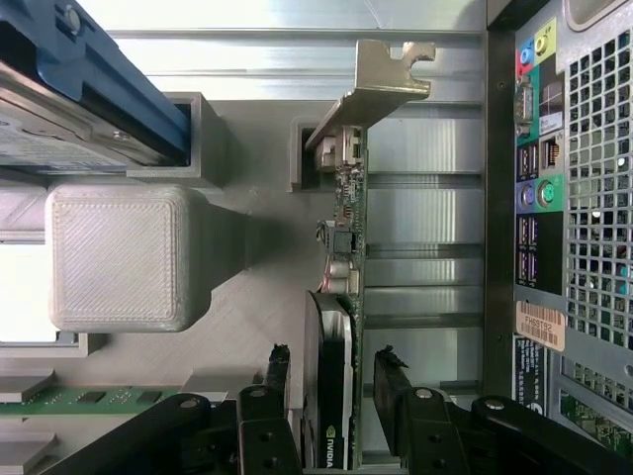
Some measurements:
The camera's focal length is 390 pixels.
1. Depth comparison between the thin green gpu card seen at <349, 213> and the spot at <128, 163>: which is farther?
spot at <128, 163>
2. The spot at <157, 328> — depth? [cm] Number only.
7.3
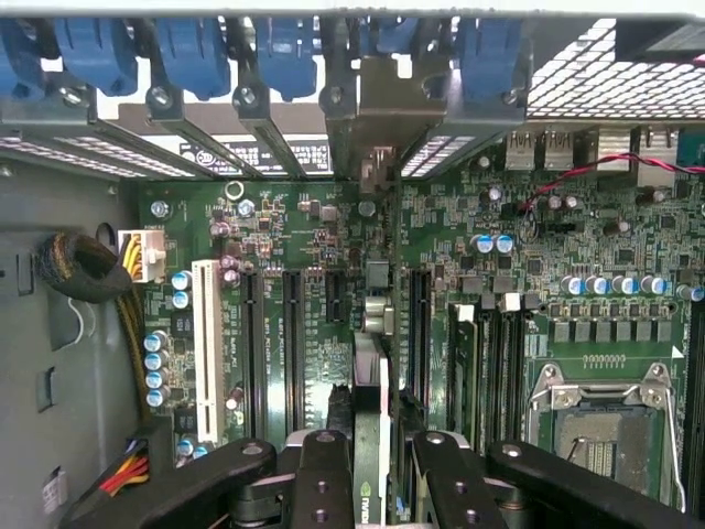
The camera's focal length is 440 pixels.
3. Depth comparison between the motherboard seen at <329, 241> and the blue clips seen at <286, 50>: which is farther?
motherboard
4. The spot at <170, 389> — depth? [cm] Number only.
21.3
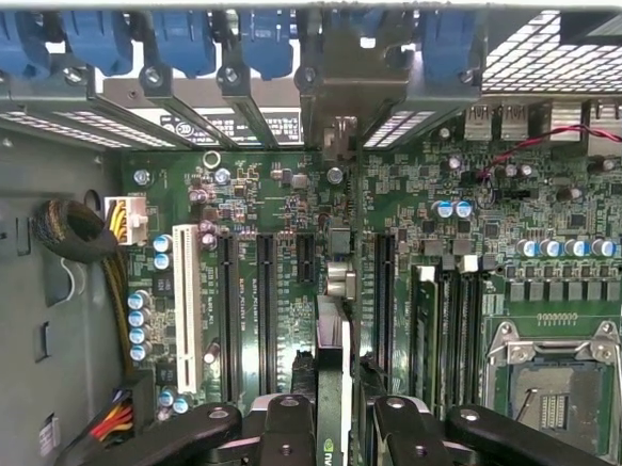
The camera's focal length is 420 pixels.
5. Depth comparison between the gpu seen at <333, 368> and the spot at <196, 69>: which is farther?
gpu seen at <333, 368>
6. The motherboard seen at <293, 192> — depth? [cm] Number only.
22.0
